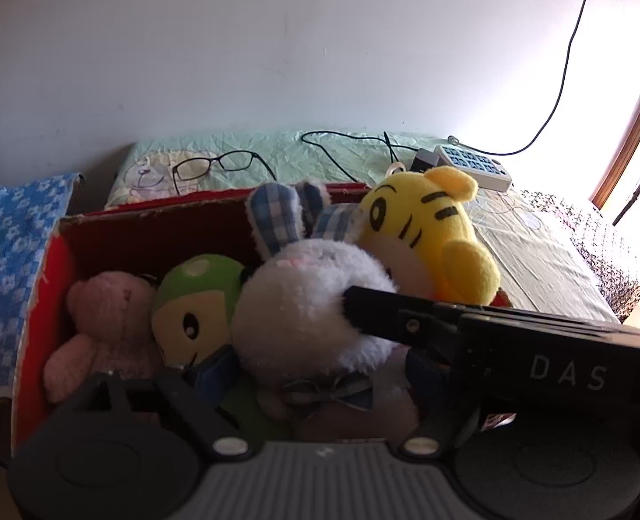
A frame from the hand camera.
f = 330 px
Q: What's the camera's distance to point (309, 159) in m?
A: approx. 0.540 m
Q: how far is it point (241, 426) to point (416, 197)
In m, please.
A: approx. 0.159 m
Q: Hey, which is nearer the camera, point (159, 107) or point (416, 197)?
A: point (416, 197)
Q: how far apart point (159, 107) and point (381, 199)
In m, please.
A: approx. 0.513 m
